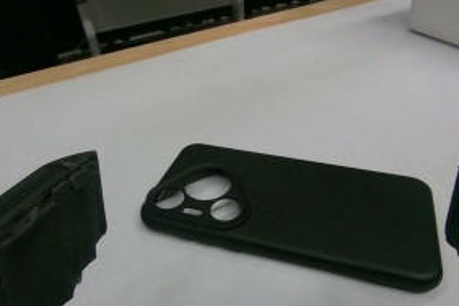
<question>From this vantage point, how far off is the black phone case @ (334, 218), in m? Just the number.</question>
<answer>0.20</answer>
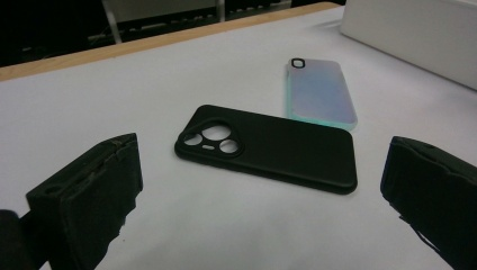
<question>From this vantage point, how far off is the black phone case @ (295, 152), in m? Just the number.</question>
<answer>0.22</answer>
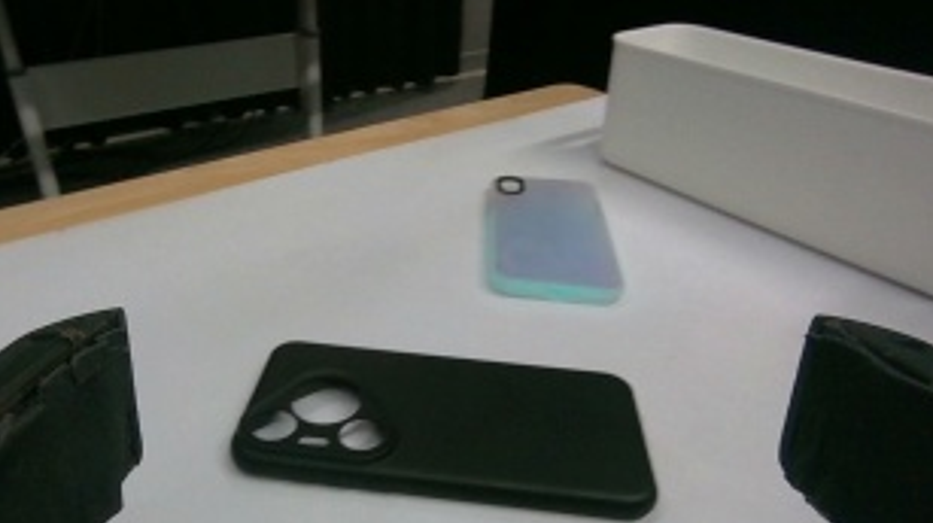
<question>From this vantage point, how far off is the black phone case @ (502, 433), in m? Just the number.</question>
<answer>0.27</answer>
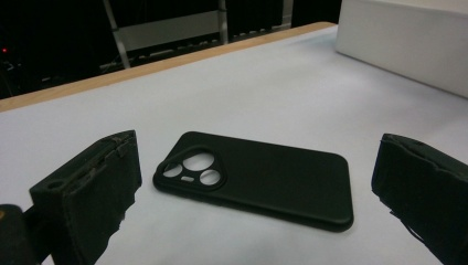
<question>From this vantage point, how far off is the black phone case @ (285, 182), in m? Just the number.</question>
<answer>0.20</answer>
